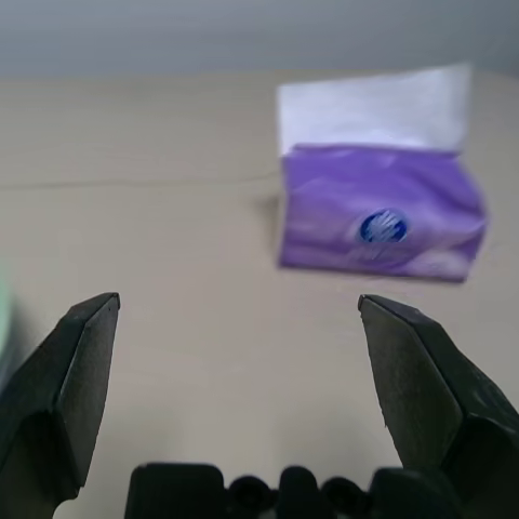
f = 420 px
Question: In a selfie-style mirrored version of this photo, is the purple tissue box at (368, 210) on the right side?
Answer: no

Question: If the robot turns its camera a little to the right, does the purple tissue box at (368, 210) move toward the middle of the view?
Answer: yes

